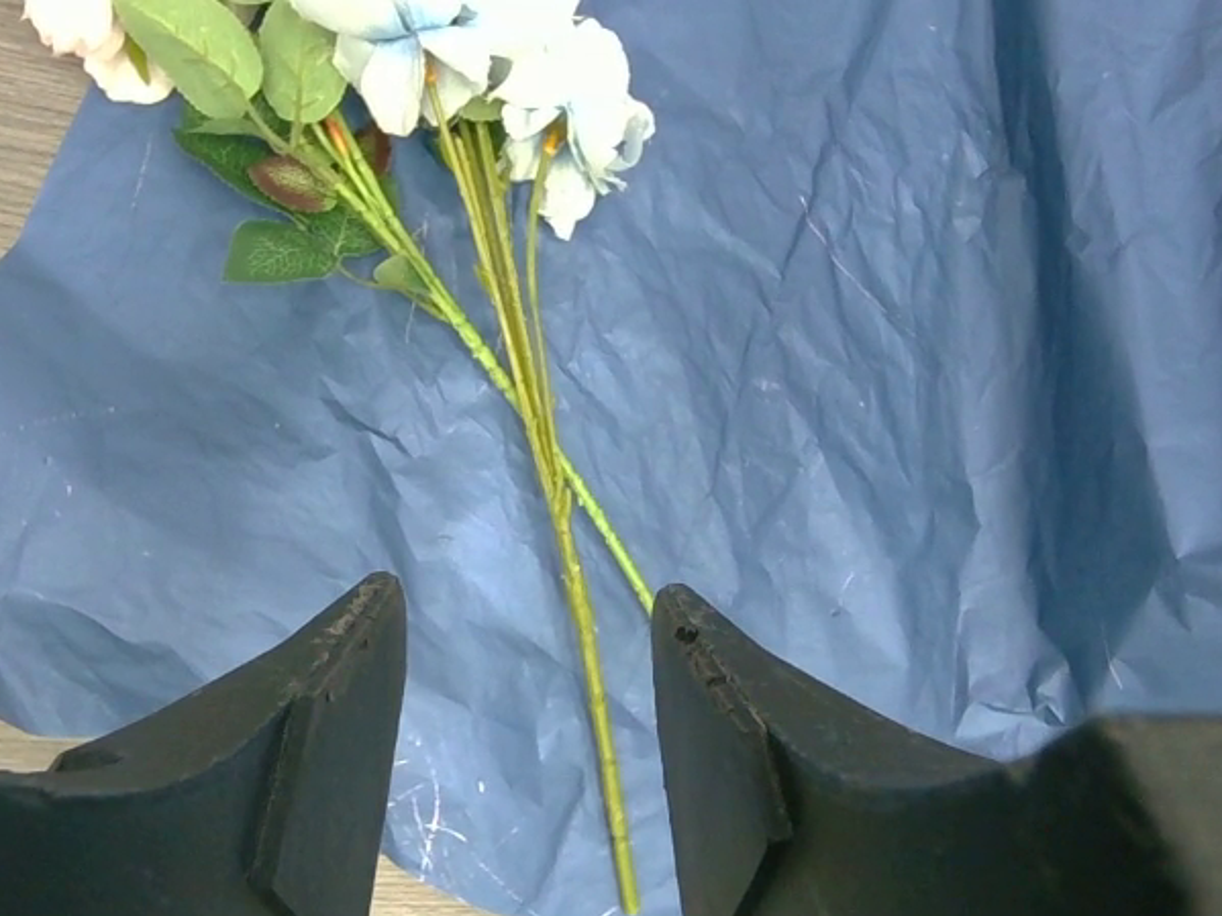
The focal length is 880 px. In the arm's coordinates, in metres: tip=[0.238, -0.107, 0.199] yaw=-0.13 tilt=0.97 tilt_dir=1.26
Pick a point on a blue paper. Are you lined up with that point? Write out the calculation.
Blue paper: pixel (955, 398)
Spot straight below the gripper: (403, 578)
Gap right in the picture ≈ 0.238 m
Gap up in the picture ≈ 0.077 m
Picture right, in the arm's axes = (cos(yaw), sin(yaw)) = (cos(-0.13), sin(-0.13)) = (0.992, -0.130)
Picture up, in the arm's axes = (-sin(yaw), cos(yaw)) = (0.130, 0.992)
Move = gap right * picture right + gap up * picture up = 0.238 * (0.992, -0.130) + 0.077 * (0.130, 0.992) = (0.246, 0.045) m
New position = tip + move = (0.238, -0.107) + (0.246, 0.045) = (0.484, -0.062) m
Length of the move = sqrt(0.246^2 + 0.045^2) = 0.250 m
Lined up (within 0.02 m)? 0.250 >= 0.02, so no
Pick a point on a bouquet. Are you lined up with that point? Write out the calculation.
Bouquet: pixel (486, 80)
Spot straight below the gripper: (403, 578)
Gap right in the picture ≈ 0.018 m
Gap up in the picture ≈ 0.159 m
Picture right, in the arm's axes = (cos(yaw), sin(yaw)) = (cos(-0.13), sin(-0.13)) = (0.992, -0.130)
Picture up, in the arm's axes = (-sin(yaw), cos(yaw)) = (0.130, 0.992)
Move = gap right * picture right + gap up * picture up = 0.018 * (0.992, -0.130) + 0.159 * (0.130, 0.992) = (0.039, 0.155) m
New position = tip + move = (0.238, -0.107) + (0.039, 0.155) = (0.277, 0.048) m
Length of the move = sqrt(0.039^2 + 0.155^2) = 0.160 m
Lined up (within 0.02 m)? 0.160 >= 0.02, so no
